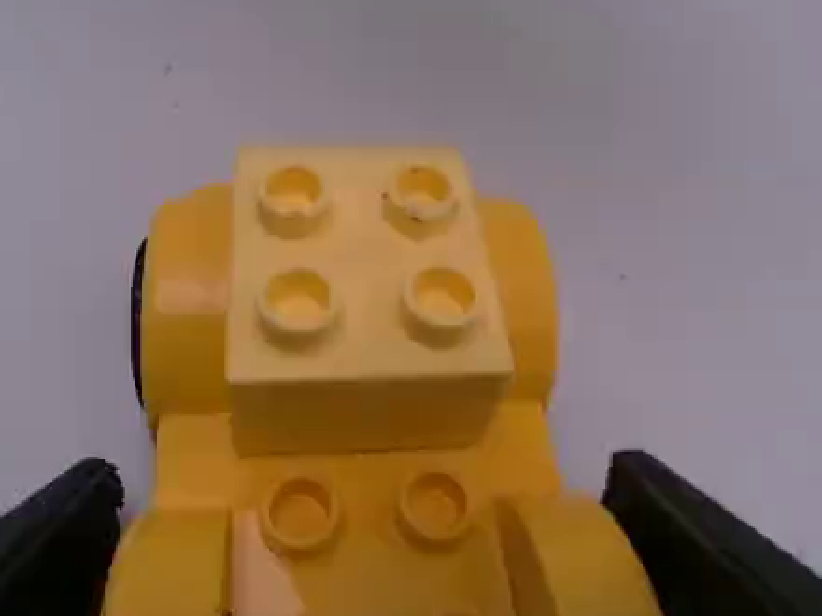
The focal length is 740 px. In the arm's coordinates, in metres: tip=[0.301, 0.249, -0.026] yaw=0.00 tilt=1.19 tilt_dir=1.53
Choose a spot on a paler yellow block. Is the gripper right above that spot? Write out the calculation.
Paler yellow block: pixel (370, 275)
Where the gripper would land: (366, 497)
Gap right in the image ≈ -0.002 m
Gap up in the image ≈ 0.017 m
Image right, in the arm's axes = (cos(yaw), sin(yaw)) = (cos(0.00), sin(0.00)) = (1.000, 0.000)
Image up, in the arm's axes = (-sin(yaw), cos(yaw)) = (0.000, 1.000)
Move = gap right · image right + gap up · image up = -0.002 · (1.000, 0.000) + 0.017 · (0.000, 1.000) = (-0.002, 0.017) m
Goal = tip + move = (0.301, 0.249) + (-0.002, 0.017) = (0.299, 0.266) m
Distance to move = √((-0.002)² + 0.017²) = 0.017 m
Lined up (within 0.02 m)? 0.017 < 0.02, so yes
